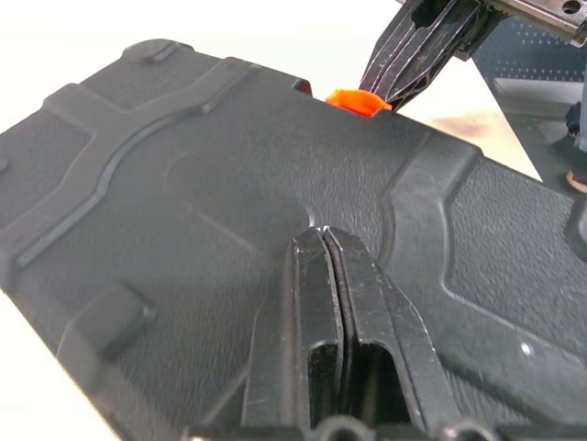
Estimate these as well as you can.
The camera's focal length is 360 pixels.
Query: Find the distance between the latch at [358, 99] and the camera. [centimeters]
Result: About 15.7 cm from the camera.
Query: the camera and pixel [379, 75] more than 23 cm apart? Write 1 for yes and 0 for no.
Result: 0
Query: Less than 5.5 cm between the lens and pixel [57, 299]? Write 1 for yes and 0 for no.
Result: 0
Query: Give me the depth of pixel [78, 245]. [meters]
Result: I'd estimate 0.123 m.
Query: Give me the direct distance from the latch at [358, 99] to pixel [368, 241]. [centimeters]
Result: Around 7.3 cm.
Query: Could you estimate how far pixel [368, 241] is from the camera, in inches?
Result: Estimated at 4.5 in.
